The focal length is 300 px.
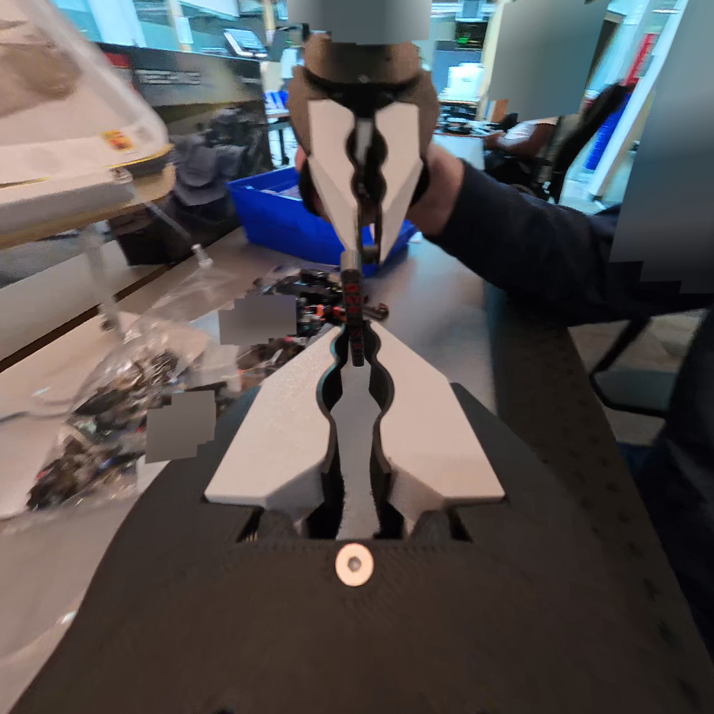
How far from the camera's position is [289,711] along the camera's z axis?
36 mm

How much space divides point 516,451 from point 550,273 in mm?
325

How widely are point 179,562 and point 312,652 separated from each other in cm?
2.9

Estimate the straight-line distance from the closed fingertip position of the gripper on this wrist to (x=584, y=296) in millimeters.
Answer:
317

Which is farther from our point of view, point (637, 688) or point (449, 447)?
point (449, 447)

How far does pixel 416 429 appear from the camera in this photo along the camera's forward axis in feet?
0.26

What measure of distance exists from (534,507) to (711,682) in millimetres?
216

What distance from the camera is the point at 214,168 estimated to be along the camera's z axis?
21.31 inches

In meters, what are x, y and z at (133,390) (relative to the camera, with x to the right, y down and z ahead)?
(-0.202, 0.030, 0.271)

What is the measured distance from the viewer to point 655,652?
6.26 inches

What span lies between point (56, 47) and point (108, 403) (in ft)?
0.93

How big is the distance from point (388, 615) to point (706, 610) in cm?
36.2

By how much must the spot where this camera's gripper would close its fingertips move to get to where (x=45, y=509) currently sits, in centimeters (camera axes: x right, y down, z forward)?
(-22.2, 12.4, 6.2)

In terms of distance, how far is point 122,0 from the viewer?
4.53 meters

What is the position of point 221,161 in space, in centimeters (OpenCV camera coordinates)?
(-25.0, -36.0, 55.2)

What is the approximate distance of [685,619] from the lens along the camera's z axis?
6.68 inches

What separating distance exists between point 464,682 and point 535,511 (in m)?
0.03

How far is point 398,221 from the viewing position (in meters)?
0.16

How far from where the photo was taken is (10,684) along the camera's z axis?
0.15m

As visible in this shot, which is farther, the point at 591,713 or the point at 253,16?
the point at 253,16

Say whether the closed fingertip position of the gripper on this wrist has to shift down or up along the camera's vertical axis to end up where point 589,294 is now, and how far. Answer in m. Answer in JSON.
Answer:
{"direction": "up", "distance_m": 0.054}

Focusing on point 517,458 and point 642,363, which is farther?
point 642,363

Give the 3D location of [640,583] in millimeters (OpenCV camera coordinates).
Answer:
(172, 137, 182)

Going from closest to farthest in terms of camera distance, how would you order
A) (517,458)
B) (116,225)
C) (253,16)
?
(517,458)
(116,225)
(253,16)

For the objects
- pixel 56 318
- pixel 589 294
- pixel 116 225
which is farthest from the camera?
pixel 116 225

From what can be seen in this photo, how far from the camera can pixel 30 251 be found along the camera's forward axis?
2.05 metres

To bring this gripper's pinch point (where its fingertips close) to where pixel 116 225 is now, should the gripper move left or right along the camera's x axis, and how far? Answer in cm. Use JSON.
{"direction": "left", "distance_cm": 35.9}
